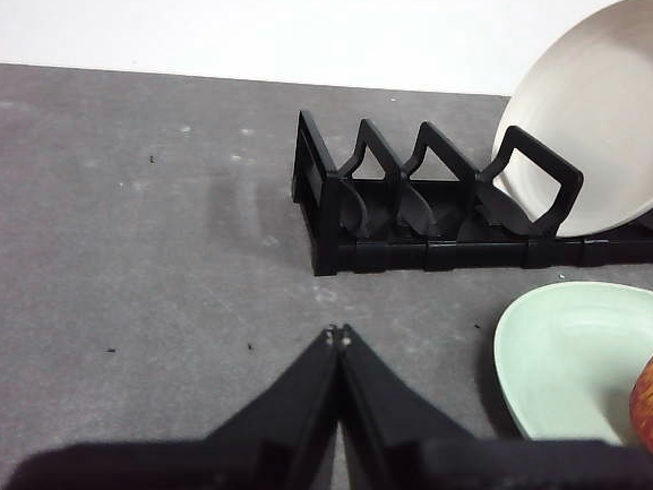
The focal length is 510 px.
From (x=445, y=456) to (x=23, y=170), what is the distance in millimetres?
459

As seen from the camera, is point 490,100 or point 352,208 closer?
point 352,208

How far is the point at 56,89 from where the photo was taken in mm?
589

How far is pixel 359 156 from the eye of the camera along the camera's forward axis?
42.6 cm

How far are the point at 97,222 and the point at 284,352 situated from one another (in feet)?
0.597

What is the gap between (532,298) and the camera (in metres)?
0.324

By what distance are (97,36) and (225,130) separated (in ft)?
0.833

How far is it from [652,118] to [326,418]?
388 mm

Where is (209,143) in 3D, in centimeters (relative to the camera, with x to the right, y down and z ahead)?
(-11.7, -10.3, 51.9)

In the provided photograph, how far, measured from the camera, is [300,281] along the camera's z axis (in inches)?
13.65

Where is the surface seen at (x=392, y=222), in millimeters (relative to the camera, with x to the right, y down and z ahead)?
(50, -17, 393)

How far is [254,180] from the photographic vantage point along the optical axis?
1.519ft

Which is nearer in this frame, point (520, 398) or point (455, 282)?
point (520, 398)

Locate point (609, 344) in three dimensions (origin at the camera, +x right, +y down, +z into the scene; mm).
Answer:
(177, 62, 320)

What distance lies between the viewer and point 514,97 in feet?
1.579

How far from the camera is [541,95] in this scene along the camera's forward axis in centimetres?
46.9

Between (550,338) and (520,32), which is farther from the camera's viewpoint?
(520,32)

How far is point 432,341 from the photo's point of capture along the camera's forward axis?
31.4 cm

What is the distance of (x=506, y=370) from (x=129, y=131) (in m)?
0.420

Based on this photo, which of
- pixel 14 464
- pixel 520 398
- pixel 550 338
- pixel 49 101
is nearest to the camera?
pixel 14 464

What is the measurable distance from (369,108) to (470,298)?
0.395 metres

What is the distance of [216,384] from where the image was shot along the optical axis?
0.872ft

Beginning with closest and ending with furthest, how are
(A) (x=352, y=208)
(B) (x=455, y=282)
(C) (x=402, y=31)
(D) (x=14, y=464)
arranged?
(D) (x=14, y=464) < (B) (x=455, y=282) < (A) (x=352, y=208) < (C) (x=402, y=31)
